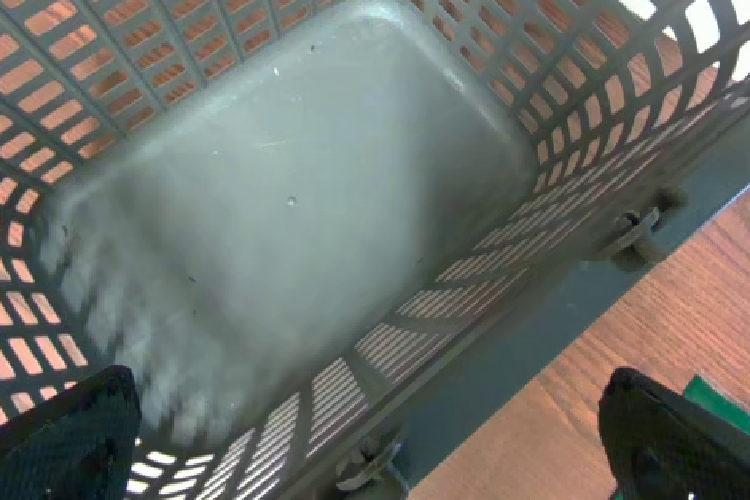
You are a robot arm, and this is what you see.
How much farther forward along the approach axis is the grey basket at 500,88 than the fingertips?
13.5 inches.
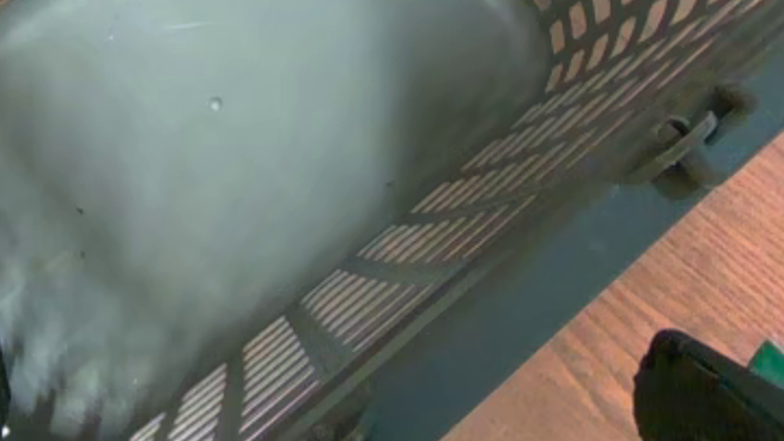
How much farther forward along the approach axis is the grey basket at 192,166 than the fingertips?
10.6 inches.
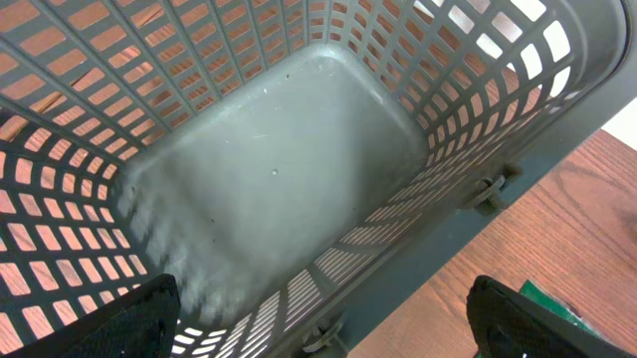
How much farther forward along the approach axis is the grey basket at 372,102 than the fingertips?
14.1 inches.
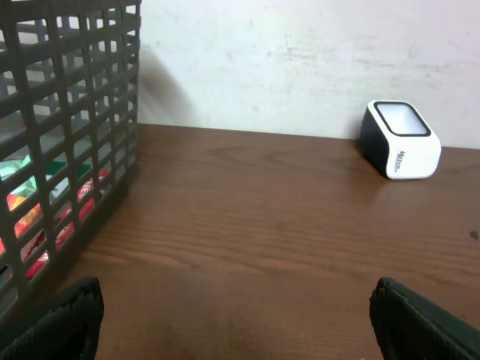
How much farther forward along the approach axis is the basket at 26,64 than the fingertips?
5.3 inches.
